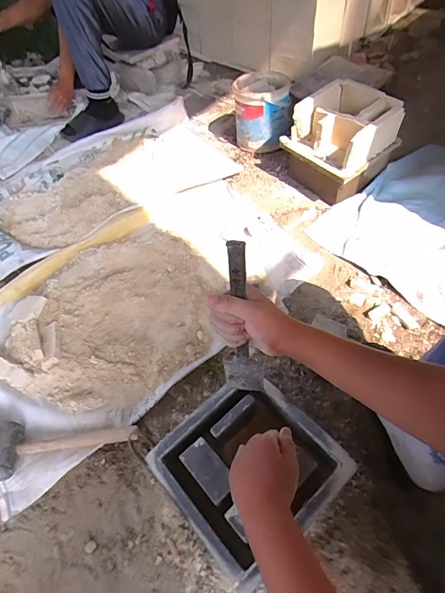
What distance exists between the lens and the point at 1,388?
30.83 inches

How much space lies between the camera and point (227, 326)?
1.601 ft

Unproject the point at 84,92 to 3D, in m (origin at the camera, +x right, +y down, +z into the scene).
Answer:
(-0.502, -0.741, 1.337)

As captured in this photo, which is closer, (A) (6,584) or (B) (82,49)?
(A) (6,584)

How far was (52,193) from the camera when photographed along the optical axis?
3.807 ft

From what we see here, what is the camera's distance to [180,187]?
1.195 m

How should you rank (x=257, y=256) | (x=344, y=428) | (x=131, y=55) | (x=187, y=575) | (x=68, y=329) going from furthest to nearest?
(x=131, y=55), (x=257, y=256), (x=68, y=329), (x=344, y=428), (x=187, y=575)

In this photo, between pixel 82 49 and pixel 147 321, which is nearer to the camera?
pixel 147 321

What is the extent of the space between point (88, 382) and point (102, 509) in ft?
0.818

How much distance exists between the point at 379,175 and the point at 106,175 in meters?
0.869

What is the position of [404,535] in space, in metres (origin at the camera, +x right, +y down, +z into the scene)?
(0.298, 0.393, 0.599)

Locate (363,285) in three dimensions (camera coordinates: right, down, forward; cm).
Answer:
(34.7, -2.6, 90.7)

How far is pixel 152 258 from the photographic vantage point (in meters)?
0.984

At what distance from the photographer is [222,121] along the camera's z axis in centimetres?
134.6

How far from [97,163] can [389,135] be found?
0.919 meters

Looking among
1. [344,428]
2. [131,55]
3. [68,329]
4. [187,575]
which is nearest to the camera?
[187,575]

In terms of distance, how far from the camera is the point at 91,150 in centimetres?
129.3

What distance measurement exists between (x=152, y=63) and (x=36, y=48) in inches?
25.98

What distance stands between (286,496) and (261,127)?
105.9 cm

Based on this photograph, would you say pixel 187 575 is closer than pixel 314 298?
Yes

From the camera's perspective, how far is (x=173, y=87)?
5.087ft

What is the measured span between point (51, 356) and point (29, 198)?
0.631m

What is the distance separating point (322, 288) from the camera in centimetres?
92.7
